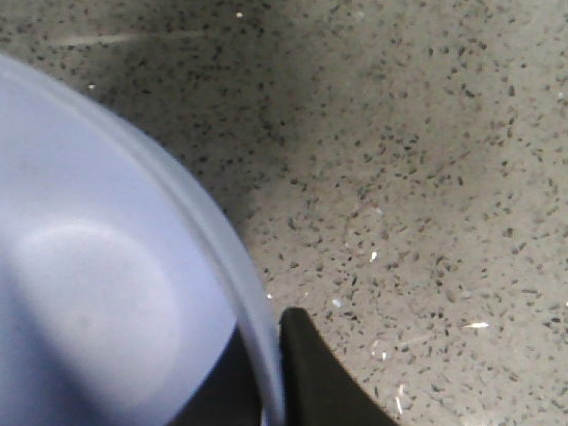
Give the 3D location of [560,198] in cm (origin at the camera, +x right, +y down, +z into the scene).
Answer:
(8.9, -0.5, 16.7)

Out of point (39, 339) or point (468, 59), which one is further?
point (468, 59)

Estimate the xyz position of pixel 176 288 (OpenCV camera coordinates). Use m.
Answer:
(-0.030, 0.021, 0.141)

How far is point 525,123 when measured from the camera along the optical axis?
0.168 meters

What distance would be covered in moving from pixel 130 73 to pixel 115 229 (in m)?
0.070

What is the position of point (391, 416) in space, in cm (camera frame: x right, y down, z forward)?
(3.7, 6.9, 17.5)

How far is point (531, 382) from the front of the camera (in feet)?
0.555

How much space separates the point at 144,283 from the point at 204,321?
21mm

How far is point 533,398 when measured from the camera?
169mm

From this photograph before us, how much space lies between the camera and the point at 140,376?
0.146 meters

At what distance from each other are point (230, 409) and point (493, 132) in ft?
0.437

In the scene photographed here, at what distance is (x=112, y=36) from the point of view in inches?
7.25

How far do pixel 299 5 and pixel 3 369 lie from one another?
0.485ft

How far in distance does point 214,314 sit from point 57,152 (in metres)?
0.057

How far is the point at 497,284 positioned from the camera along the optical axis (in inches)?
6.69

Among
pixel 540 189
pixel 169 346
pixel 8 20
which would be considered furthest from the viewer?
pixel 8 20

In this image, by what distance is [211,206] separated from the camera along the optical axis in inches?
4.48

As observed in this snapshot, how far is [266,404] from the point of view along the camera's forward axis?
89mm

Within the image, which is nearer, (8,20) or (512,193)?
(512,193)

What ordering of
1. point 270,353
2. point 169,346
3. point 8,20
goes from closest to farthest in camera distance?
point 270,353, point 169,346, point 8,20

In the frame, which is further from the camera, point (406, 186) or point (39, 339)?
point (406, 186)

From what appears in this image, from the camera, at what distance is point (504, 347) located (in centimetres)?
17.0
